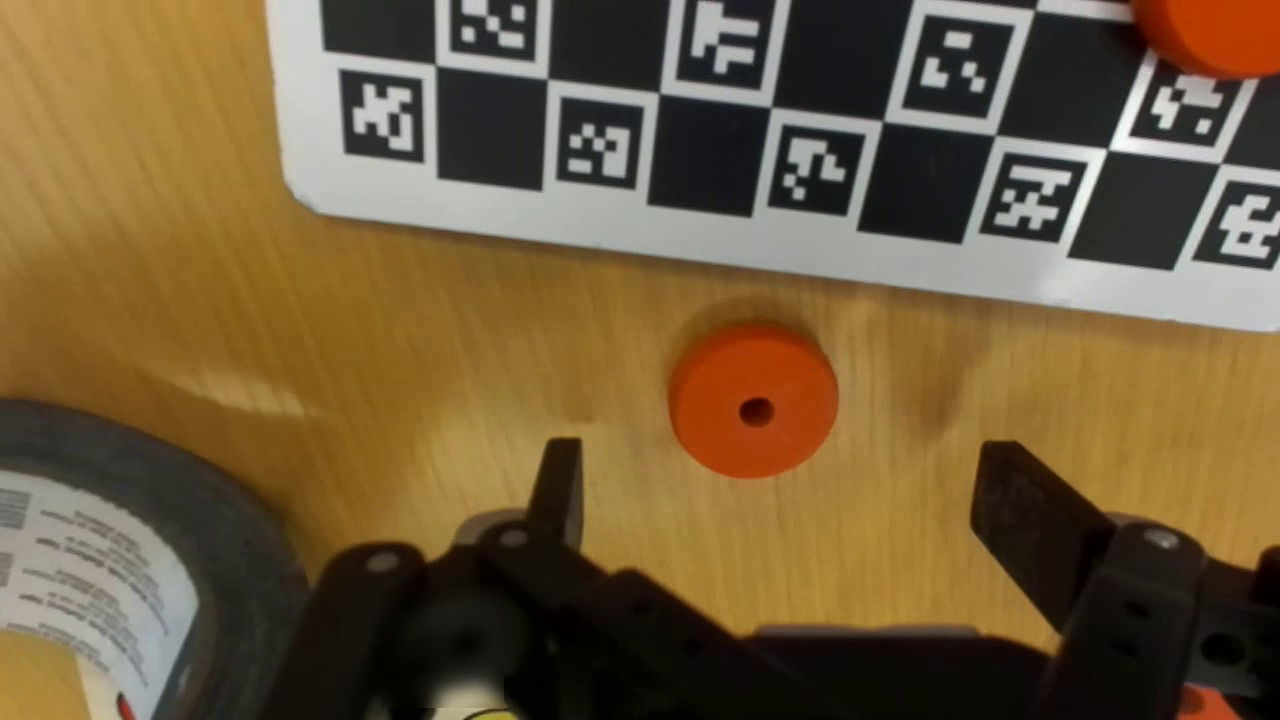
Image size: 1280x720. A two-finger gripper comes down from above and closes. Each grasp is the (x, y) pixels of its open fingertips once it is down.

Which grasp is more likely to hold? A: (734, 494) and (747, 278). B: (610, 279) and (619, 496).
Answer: A

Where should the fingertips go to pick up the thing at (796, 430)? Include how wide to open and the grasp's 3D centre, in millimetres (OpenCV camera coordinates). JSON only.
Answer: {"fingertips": [[627, 428], [879, 357]], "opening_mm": 60, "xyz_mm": [25, 7, 168]}

